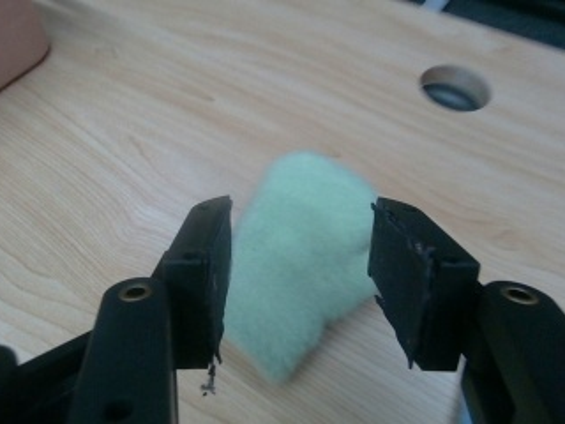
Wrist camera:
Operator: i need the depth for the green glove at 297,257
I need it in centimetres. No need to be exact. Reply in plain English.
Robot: Somewhere near 18 cm.
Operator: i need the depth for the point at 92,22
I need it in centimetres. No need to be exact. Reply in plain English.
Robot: Somewhere near 31 cm.
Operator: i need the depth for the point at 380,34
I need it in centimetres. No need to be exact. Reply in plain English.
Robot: Somewhere near 31 cm.
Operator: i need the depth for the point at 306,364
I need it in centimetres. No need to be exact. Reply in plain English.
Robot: Somewhere near 18 cm.
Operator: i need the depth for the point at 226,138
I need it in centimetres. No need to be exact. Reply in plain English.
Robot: Somewhere near 25 cm.
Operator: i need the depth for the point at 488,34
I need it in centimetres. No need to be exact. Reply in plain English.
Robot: Somewhere near 32 cm.
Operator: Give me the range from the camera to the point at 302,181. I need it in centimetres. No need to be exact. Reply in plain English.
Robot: About 20 cm from the camera.
